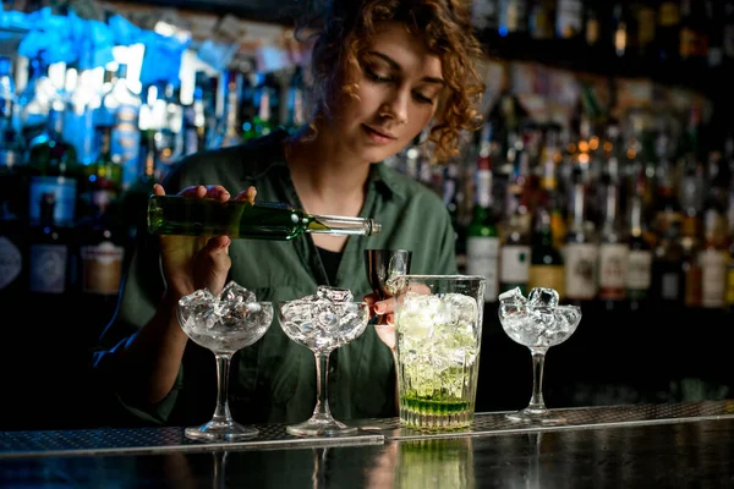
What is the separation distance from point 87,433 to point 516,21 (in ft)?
7.83

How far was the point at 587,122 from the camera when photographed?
10.9ft

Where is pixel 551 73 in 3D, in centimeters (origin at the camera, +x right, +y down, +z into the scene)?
(65, -60, 339)

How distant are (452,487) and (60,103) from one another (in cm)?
208

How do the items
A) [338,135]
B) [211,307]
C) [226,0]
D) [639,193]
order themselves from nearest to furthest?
1. [211,307]
2. [338,135]
3. [226,0]
4. [639,193]

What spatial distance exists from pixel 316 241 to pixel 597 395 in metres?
1.29

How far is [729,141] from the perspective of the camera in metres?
3.44

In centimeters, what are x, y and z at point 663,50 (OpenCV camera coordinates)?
(105, -68, 338)

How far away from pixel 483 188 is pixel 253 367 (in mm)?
1205

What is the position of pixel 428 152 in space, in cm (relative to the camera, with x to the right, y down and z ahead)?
(13, -19, 202)

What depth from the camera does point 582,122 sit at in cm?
324

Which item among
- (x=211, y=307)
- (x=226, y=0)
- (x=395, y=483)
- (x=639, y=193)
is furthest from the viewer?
(x=639, y=193)

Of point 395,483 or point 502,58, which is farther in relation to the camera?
point 502,58

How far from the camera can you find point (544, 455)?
104cm

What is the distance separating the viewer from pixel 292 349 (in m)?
1.70

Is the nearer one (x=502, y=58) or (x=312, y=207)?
(x=312, y=207)

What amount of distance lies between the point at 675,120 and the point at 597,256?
3.10 ft

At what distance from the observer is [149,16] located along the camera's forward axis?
274 cm

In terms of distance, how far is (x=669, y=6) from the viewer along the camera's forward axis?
3.39 meters

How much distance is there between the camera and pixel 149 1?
2709 mm

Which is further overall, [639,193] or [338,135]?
[639,193]

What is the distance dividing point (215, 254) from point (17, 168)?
1435 millimetres

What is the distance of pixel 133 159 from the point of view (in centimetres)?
268
